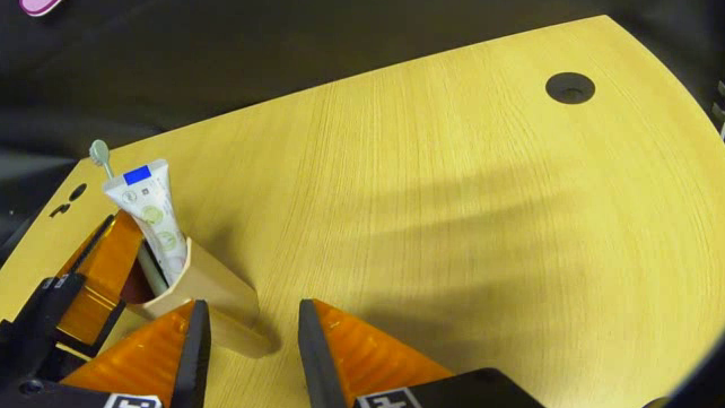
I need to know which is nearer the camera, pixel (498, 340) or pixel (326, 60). pixel (498, 340)
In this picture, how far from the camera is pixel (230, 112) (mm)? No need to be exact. 577
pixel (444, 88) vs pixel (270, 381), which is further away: pixel (444, 88)
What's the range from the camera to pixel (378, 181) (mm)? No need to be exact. 367
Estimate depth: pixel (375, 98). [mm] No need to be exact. 461
